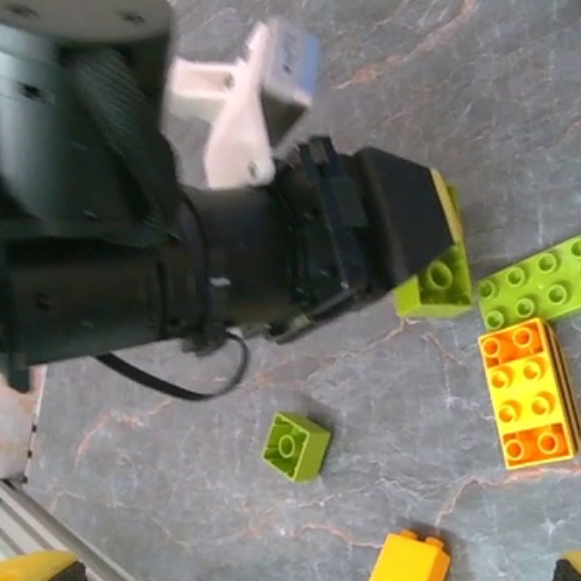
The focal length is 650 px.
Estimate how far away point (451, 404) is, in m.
0.337
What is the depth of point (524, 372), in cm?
28.9
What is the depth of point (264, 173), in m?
0.256
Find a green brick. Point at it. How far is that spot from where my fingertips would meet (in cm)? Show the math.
Where the fingertips would meet: pixel (317, 580), depth ≈ 9.3 cm
Green brick: pixel (565, 278), depth ≈ 29.3 cm
Forward = object depth - fingertip depth = 29.3 - 9.3 = 20.0 cm
Right of the fingertips ≈ 11.4 cm
Down from the fingertips ≈ -6.2 cm
Straight-line distance = √(forward² + right² + down²) = √(20.0² + 11.4² + (-6.2)²) = 23.8 cm
